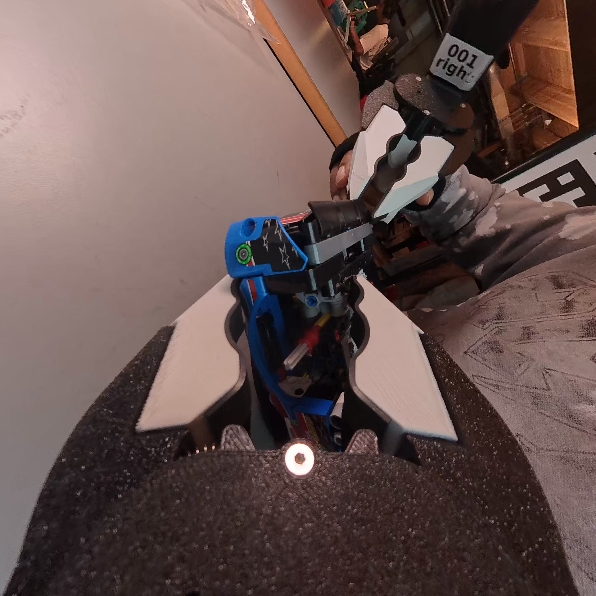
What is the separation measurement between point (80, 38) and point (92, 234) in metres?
0.15

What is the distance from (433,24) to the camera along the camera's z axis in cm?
448.6

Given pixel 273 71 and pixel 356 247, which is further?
pixel 273 71

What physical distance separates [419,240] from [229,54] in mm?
3288

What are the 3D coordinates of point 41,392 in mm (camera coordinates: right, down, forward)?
(-103, 38, 100)

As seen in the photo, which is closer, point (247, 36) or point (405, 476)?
point (405, 476)

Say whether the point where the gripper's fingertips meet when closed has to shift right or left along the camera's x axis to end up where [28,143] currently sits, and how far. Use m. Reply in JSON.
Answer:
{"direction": "left", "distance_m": 0.137}

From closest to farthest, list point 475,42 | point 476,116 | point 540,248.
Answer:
point 475,42
point 540,248
point 476,116

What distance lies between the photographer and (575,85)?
2893mm

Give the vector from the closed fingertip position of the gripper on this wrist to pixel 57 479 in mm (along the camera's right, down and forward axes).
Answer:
(-50, 52, -101)

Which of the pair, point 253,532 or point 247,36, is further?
point 247,36

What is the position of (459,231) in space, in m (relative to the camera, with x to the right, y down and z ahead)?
(0.261, -0.108, 0.403)

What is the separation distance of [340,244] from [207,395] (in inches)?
3.25

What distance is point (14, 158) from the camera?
0.12 meters

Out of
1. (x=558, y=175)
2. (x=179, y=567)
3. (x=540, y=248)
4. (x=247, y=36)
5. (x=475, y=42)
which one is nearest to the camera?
(x=179, y=567)

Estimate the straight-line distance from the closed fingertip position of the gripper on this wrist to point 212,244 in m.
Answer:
0.09

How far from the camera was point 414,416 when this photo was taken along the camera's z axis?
0.210 ft

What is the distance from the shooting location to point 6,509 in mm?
85

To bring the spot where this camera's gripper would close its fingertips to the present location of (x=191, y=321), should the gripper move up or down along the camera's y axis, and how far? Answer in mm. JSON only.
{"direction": "down", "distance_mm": 23}

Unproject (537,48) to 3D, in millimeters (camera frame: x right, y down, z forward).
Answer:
(4155, -4338, 4344)

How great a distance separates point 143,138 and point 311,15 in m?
1.09

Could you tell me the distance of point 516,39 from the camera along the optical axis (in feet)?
14.55

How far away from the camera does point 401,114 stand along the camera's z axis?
0.21 meters

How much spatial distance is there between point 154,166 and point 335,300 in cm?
16.7

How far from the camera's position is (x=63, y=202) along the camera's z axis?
0.13 m

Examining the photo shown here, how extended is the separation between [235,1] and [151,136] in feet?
1.07

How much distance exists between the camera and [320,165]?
464mm
